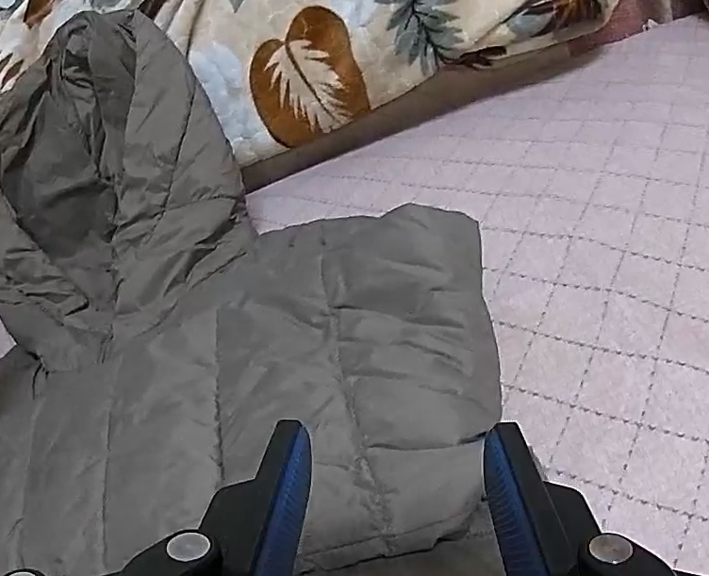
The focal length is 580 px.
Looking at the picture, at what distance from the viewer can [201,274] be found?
0.407 metres

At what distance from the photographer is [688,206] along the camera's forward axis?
0.309 m

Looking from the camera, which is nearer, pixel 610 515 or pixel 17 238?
pixel 610 515

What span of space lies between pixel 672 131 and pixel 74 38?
49.2 cm

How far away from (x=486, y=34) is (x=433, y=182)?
0.141 metres

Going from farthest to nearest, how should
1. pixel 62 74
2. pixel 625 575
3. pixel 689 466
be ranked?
pixel 62 74 → pixel 689 466 → pixel 625 575

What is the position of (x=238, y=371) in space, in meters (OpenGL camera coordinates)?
(-0.060, -0.043, -0.292)

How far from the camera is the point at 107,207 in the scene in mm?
503

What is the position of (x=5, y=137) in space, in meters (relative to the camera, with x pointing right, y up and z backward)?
(-0.321, 0.136, -0.449)

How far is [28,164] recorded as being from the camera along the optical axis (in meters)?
0.470

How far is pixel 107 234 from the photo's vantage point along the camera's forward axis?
51.4 cm

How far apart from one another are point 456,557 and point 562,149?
308 mm

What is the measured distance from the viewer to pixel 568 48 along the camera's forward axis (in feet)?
1.630

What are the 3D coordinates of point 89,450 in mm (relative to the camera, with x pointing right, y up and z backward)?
(-148, -89, -289)

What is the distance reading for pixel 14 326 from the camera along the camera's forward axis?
44.4 centimetres

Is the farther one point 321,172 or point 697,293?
point 321,172

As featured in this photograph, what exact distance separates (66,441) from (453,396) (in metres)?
0.227

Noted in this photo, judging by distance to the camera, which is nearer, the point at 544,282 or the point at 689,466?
the point at 689,466

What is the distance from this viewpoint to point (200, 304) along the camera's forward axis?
0.374 meters

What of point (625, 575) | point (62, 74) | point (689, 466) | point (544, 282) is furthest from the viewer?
point (62, 74)

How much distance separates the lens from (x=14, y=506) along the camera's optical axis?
269 millimetres

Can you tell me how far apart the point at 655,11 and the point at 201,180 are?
49.2cm

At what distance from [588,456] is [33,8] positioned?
2.491 feet
